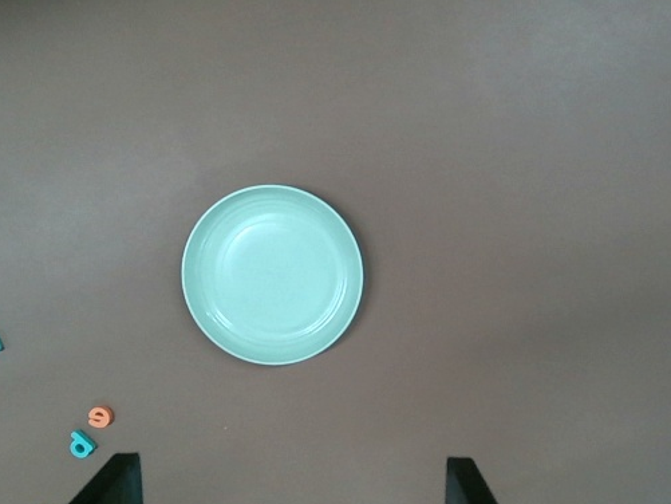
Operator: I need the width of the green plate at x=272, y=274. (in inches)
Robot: approximately 7.9 in
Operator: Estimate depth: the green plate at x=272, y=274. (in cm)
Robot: approximately 58.8 cm
